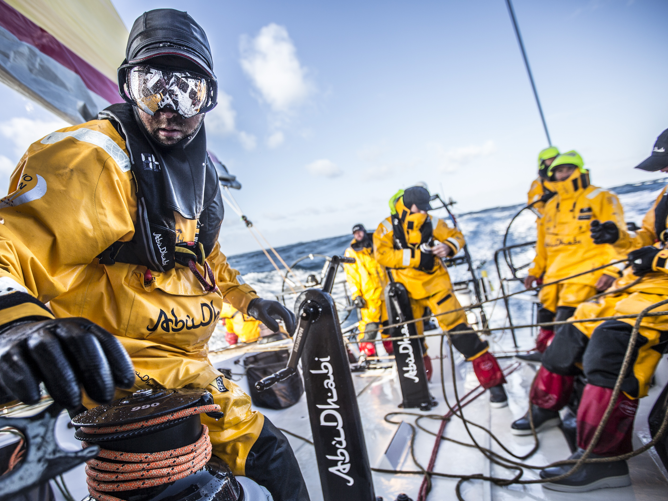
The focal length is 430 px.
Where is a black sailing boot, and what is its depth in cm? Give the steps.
Pixel: (588, 475)
Opposite edges: (539, 476), (628, 472)
Size in the image = sqrt((628 - 539)^2 + (476 - 472)^2) = 89 px
Physical size ≈ 28.0 cm
Depth = focal length * physical size / size in the image = 430 * 28.0 / 89 = 135.3 cm
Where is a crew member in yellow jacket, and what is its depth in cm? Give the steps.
Pixel: (432, 279)
Opposite edges: (394, 198), (499, 405)
Size in the image = sqrt((499 - 394)^2 + (405 - 198)^2) = 232 px
Physical size ≈ 146.9 cm
Depth = focal length * physical size / size in the image = 430 * 146.9 / 232 = 272.3 cm
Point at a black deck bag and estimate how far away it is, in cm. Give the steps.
Pixel: (267, 369)
Opposite edges: (259, 342), (285, 408)
Size in the image = sqrt((285 - 259)^2 + (408 - 342)^2) = 71 px
Physical size ≈ 41.7 cm
Depth = focal length * physical size / size in the image = 430 * 41.7 / 71 = 252.5 cm
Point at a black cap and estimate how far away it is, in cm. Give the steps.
Pixel: (168, 41)
Opposite edges: (128, 33), (211, 49)
Size in the image = sqrt((211 - 128)^2 + (49 - 33)^2) = 85 px
Physical size ≈ 18.8 cm
Depth = focal length * physical size / size in the image = 430 * 18.8 / 85 = 95.1 cm
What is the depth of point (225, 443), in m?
0.904
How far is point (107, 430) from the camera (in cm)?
69.0
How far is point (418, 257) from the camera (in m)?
2.670
